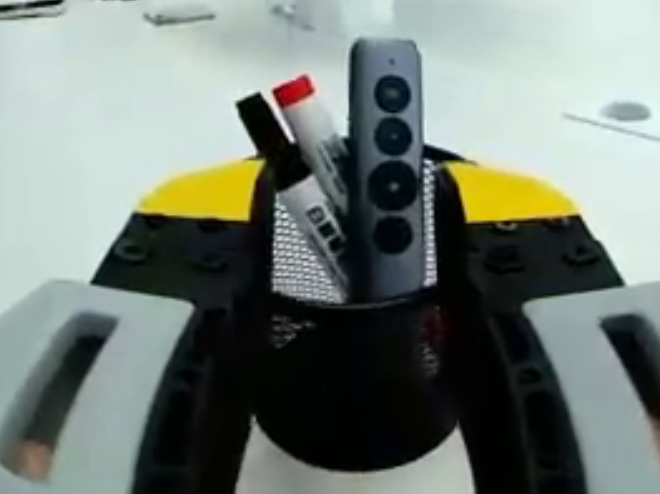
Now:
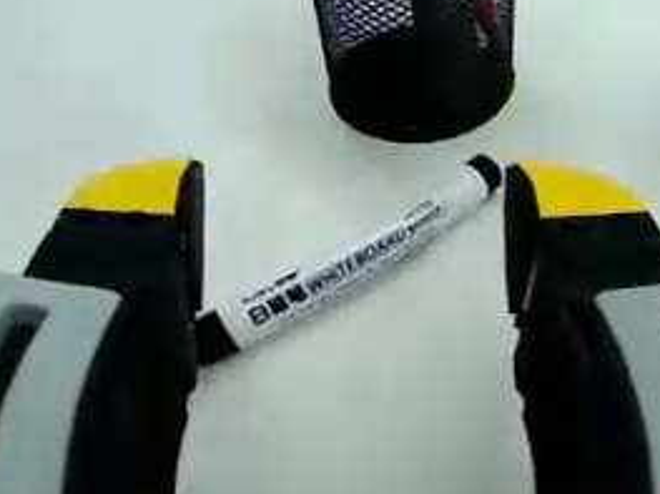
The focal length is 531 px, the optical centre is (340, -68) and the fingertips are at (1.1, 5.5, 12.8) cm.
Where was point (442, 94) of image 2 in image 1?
[367, 440]
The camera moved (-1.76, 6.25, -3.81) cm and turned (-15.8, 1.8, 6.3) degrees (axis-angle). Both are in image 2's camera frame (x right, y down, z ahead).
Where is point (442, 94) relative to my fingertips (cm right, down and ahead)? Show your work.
In image 1: (367, 440)
Lens distortion: too large to triangulate
Estimated depth ≈ 18.4 cm
Right of the camera ≈ 3.7 cm
Down from the camera ≈ 5.9 cm
Offset = (right, down, depth) − fingertips = (3.7, 5.9, 18.4) − (1.1, 5.5, 12.8) = (2.6, 0.4, 5.6) cm
Would the fingertips close on that exact spot? no
